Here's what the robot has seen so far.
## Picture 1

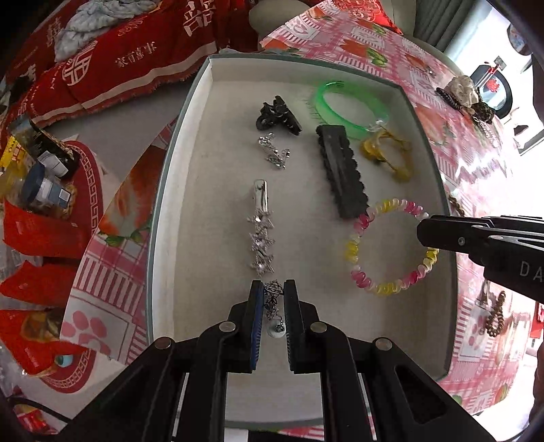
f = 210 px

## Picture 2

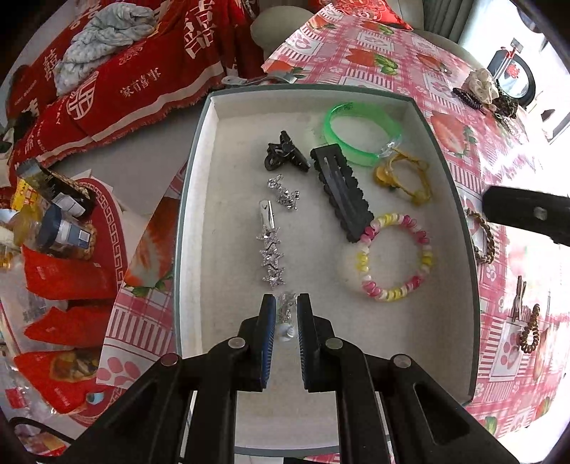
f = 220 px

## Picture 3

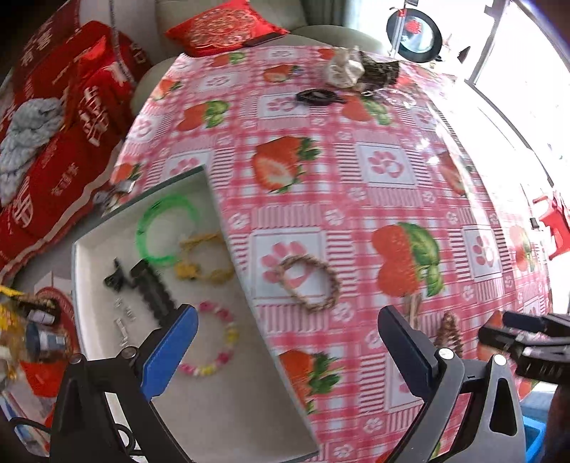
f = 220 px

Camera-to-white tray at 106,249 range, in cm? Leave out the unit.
20.8
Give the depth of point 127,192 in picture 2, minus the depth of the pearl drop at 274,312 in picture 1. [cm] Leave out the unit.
67.4
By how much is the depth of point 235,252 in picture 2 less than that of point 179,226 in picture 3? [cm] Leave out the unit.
5.5
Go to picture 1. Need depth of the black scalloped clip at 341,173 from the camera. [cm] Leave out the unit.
14.9
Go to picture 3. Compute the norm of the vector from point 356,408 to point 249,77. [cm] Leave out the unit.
51.9
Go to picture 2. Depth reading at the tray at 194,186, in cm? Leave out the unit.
15.1
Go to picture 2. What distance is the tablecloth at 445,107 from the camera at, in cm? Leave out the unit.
21.0
